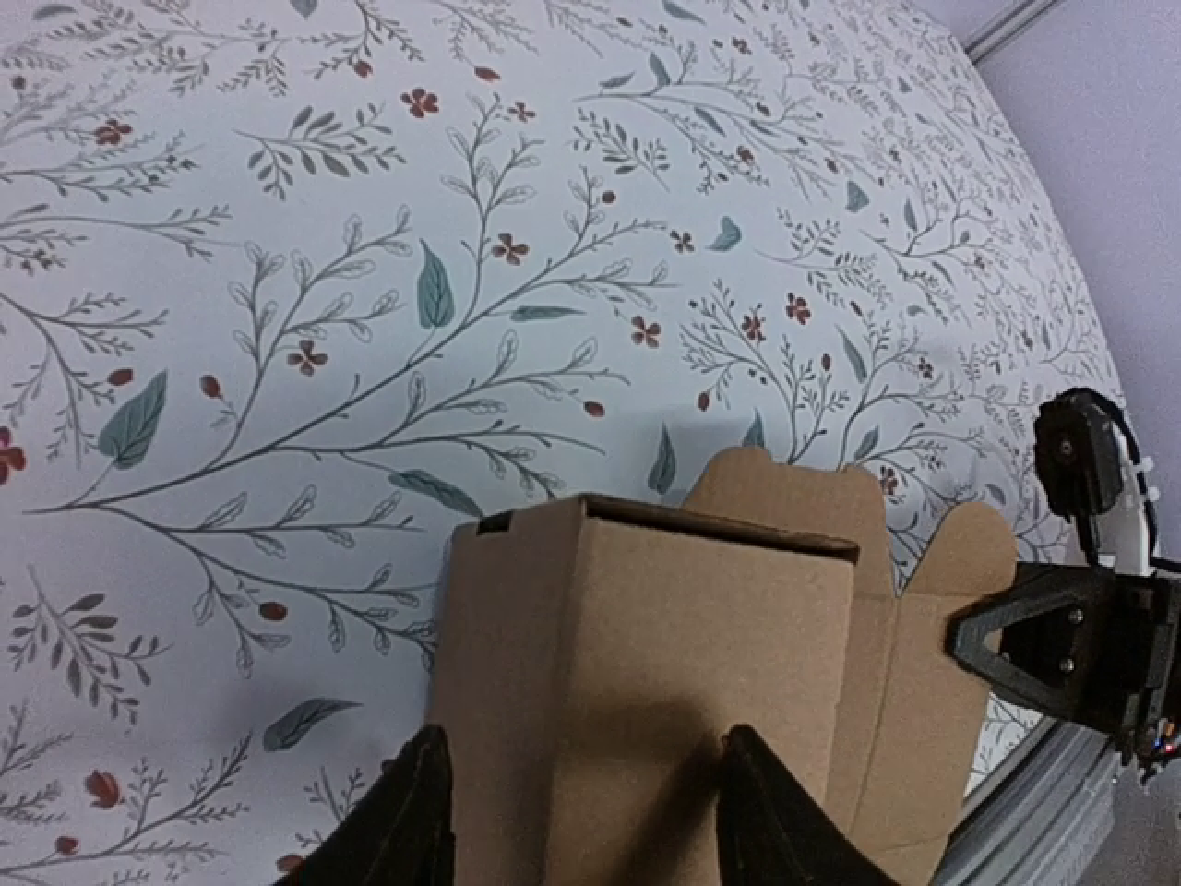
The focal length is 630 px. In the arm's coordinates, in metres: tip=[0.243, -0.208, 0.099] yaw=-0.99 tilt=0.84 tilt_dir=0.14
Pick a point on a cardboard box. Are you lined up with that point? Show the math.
Cardboard box: pixel (646, 646)
Spot straight below the gripper: (587, 759)
Error right in the picture ≈ 0.008 m
Error up in the picture ≈ 0.019 m
Picture right, in the arm's axes = (cos(yaw), sin(yaw)) = (cos(-0.99), sin(-0.99)) = (0.549, -0.836)
Picture up, in the arm's axes = (-sin(yaw), cos(yaw)) = (0.836, 0.549)
Move = error right × picture right + error up × picture up = 0.008 × (0.549, -0.836) + 0.019 × (0.836, 0.549) = (0.020, 0.004) m
New position = tip + move = (0.243, -0.208) + (0.020, 0.004) = (0.263, -0.204) m
Length of the move = √(0.020² + 0.004²) = 0.02040 m
Lined up (within 0.02 m)? 0.02040 ≥ 0.02, so no
